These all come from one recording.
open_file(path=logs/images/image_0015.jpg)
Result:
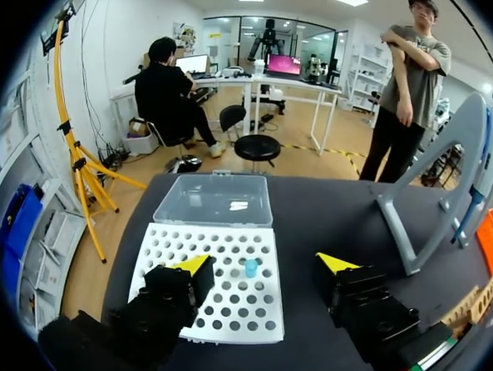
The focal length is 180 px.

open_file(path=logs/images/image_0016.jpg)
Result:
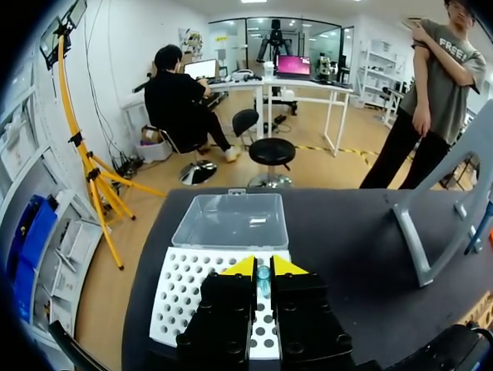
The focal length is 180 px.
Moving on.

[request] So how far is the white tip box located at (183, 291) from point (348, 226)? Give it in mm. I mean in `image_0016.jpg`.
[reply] 248 millimeters.
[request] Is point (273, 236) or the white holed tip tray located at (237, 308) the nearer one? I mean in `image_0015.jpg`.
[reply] The white holed tip tray located at (237, 308).
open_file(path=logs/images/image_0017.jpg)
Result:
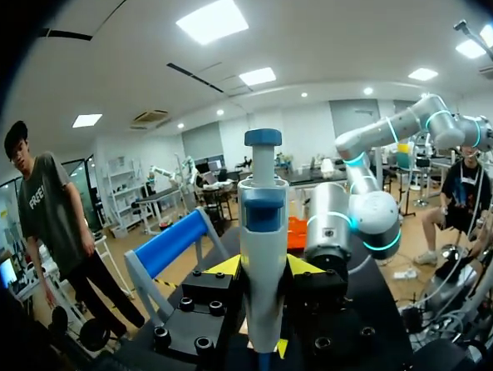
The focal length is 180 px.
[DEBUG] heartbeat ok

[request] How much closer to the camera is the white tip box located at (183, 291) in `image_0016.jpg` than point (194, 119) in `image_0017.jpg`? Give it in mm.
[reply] 4808 millimeters.
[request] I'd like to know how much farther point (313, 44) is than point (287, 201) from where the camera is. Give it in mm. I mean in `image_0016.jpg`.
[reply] 3414 millimeters.
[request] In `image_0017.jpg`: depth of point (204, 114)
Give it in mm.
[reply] 4623 millimeters.
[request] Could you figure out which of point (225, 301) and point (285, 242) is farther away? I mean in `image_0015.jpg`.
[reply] Point (285, 242).
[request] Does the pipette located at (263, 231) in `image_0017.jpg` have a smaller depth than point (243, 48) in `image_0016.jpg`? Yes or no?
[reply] Yes.
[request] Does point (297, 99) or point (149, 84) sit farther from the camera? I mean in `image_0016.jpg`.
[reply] Point (297, 99).
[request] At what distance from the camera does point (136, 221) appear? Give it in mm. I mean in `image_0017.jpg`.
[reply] 3962 millimeters.
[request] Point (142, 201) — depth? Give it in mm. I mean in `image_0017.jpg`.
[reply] 2993 millimeters.
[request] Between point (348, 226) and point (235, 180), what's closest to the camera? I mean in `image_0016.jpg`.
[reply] Point (348, 226).
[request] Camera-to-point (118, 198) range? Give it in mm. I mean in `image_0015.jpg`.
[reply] 1282 millimeters.
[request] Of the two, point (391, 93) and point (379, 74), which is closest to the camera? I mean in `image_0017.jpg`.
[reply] Point (379, 74).
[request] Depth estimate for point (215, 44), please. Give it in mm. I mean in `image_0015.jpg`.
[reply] 3909 millimeters.
